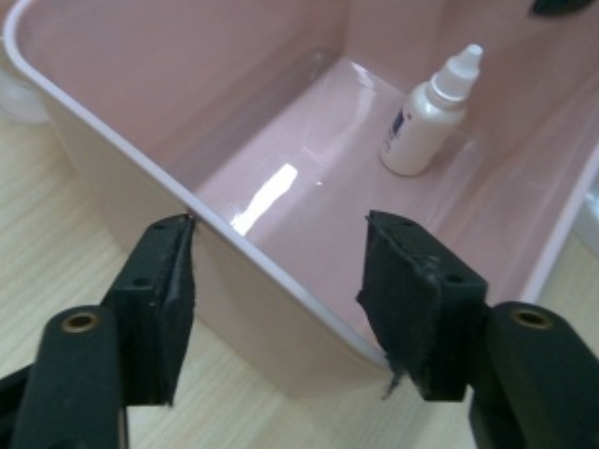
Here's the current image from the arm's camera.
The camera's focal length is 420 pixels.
How much jaw opening does the small white bottle seen at x=434, y=109 require?
[A] 3.0 cm [B] 1.6 cm
[A] 3.0 cm

Find the distance between the small white bottle seen at x=434, y=109 and the camera.
[A] 37.6 cm [B] 21.7 cm
[B] 21.7 cm

How long is the small white bottle seen at x=434, y=109, as best you can tell?
[A] 8.2 cm [B] 1.6 cm [C] 4.7 cm [D] 2.7 cm
[A] 8.2 cm

